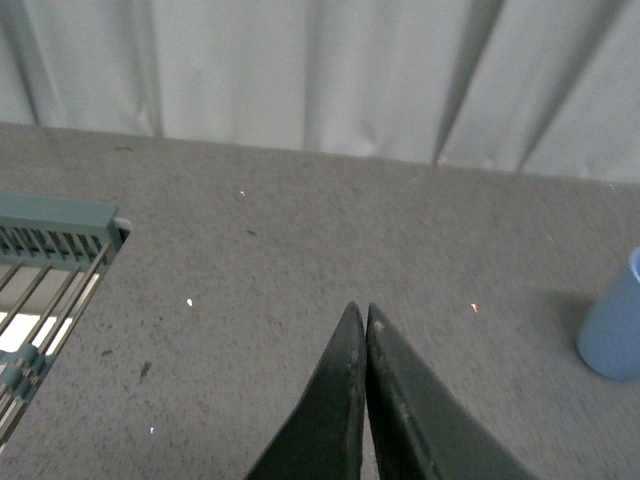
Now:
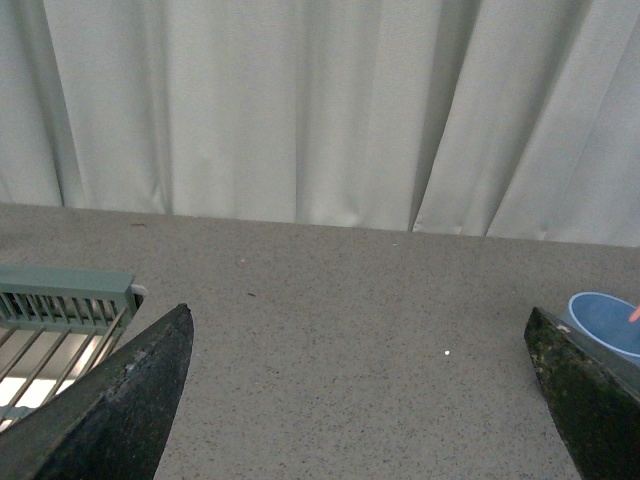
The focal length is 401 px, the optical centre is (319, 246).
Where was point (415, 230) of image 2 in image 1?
[440, 163]
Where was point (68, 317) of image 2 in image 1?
[47, 252]
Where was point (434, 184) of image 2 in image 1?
[468, 108]
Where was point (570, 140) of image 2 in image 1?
out of view
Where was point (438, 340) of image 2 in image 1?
[464, 291]
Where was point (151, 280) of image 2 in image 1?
[137, 213]
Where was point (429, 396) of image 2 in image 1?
[453, 356]
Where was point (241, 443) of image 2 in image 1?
[237, 405]
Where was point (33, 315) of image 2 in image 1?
[7, 248]
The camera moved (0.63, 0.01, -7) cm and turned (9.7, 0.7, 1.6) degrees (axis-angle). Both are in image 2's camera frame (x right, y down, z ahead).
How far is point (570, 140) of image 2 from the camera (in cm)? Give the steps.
In image 1: out of view, so can't triangulate
Depth: about 56.0 cm
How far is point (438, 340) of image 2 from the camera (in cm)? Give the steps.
In image 1: (464, 291)
Lens distortion: small
Without the rotation = (464, 291) rotated by (-9.7, -0.7, -1.6) degrees = (465, 357)
Disparity in x = 465 - 438 = 27 px
Pixels from centre = 465 - 319 = 146 px
Depth = (focal length * move right - pixels from centre * move ahead) / disparity = (401 * 0.63 - 146 * (-7)) / 27 = (252.63 - (-1022)) / 27 = 1274.63 / 27 = 47.2 cm
